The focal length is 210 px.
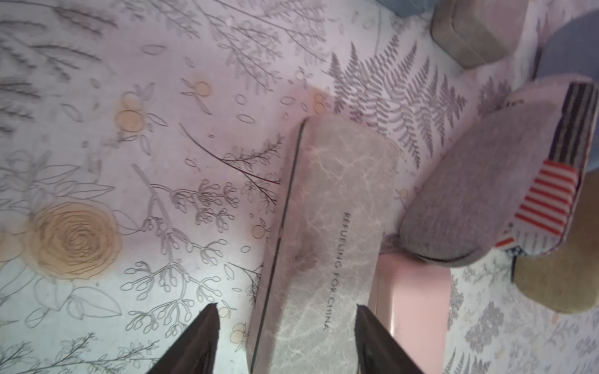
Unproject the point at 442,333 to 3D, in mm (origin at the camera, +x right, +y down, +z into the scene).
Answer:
(127, 111, 177)

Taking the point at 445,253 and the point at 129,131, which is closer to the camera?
the point at 129,131

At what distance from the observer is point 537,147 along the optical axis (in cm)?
15.2

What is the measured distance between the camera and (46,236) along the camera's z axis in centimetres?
10.6

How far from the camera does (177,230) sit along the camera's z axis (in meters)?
0.127

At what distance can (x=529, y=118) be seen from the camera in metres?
0.165

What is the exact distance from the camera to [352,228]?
0.416ft

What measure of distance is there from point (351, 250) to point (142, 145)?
0.440 feet

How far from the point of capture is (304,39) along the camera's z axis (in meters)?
0.146

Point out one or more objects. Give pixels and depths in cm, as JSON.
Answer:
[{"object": "felt pouch", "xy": [479, 181], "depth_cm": 15.6}]

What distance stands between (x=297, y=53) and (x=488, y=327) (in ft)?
1.170

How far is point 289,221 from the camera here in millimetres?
116

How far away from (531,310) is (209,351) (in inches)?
16.92

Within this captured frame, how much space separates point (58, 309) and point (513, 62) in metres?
0.434

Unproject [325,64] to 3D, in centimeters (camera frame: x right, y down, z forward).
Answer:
(2.5, -8.9, 15.3)

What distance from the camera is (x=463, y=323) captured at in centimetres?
23.6

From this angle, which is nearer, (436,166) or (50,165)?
(50,165)

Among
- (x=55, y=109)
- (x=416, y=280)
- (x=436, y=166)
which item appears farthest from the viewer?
(x=436, y=166)
